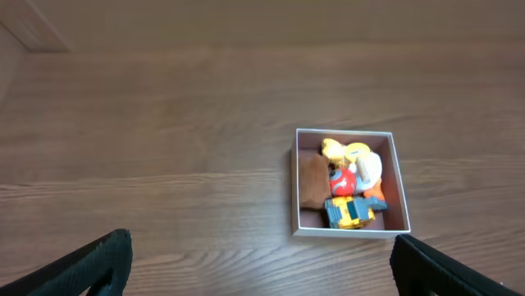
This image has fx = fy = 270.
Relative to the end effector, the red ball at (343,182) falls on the right.
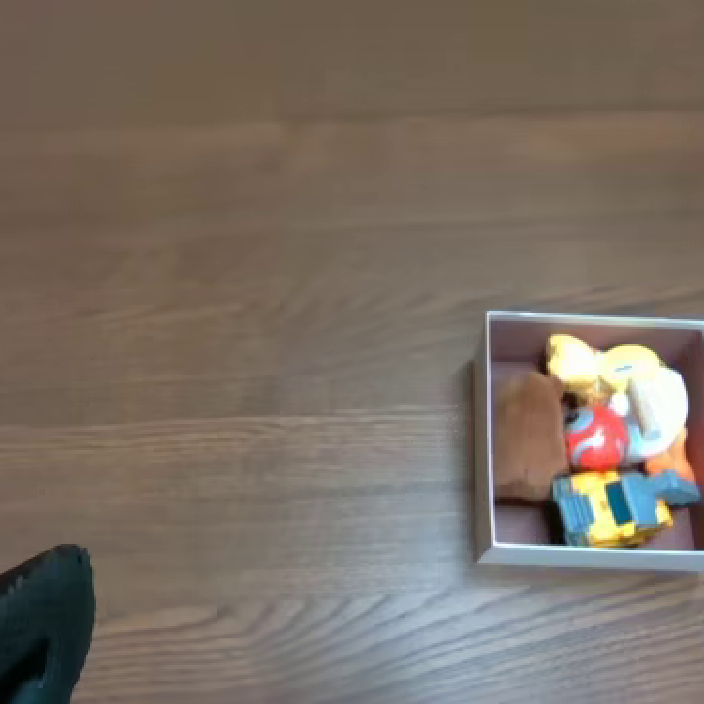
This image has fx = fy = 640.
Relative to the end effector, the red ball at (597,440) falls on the right.
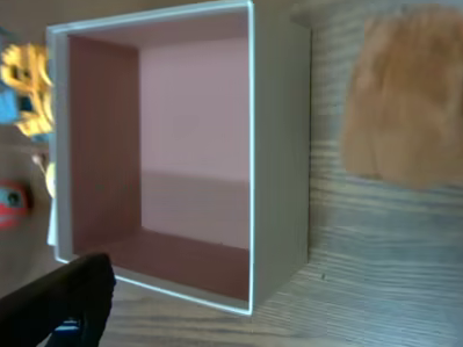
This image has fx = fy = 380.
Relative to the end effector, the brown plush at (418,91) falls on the right.
